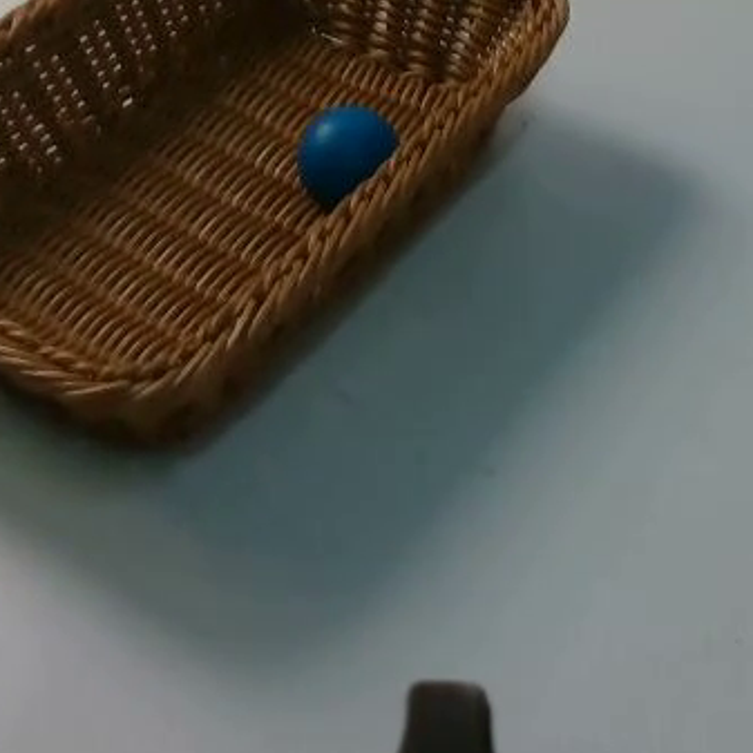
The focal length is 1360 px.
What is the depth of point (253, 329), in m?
0.46
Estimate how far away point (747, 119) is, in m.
0.63
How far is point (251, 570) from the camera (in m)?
0.47
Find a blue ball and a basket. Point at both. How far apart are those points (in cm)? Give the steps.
Blue ball: pixel (347, 141), depth ≈ 54.8 cm
Basket: pixel (74, 202), depth ≈ 58.1 cm
Difference in the image plane ≈ 11.8 cm
Depth difference = 58.1 − 54.8 = 3.3 cm
Straight-line distance = √(difference in the image plane² + depth difference²) = √(11.8² + 3.3²) = 12.3 cm
